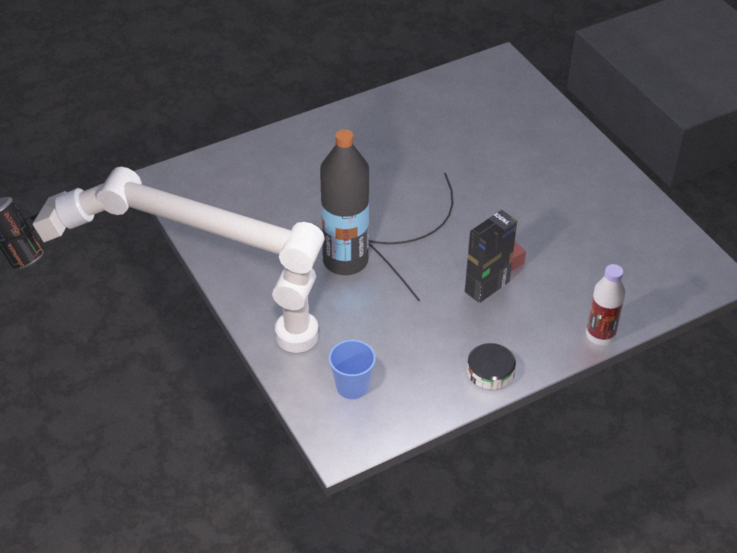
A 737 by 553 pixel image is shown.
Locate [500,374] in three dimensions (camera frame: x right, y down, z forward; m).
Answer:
(0.229, 0.169, 2.222)

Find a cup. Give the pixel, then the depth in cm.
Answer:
(352, 367), 225.0 cm

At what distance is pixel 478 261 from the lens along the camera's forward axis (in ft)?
7.58

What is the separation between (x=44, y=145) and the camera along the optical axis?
12.099 ft

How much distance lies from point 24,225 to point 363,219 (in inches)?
24.37

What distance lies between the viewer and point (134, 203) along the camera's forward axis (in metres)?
2.26

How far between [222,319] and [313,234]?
1.043 ft

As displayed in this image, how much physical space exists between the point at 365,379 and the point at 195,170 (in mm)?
687

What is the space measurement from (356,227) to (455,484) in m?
0.83

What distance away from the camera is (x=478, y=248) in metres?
2.29

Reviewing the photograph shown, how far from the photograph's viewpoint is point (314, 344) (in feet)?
7.56

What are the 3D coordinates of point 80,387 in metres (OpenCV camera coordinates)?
(-0.695, 0.267, 3.090)

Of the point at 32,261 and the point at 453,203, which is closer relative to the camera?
the point at 32,261

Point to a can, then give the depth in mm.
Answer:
(491, 366), 2234 mm

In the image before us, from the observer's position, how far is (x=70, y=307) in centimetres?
326.5

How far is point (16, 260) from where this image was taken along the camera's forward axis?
2337mm

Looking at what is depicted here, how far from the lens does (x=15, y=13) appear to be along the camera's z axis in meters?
4.13

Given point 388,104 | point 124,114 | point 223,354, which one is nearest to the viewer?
point 388,104

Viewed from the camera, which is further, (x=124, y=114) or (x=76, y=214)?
(x=124, y=114)
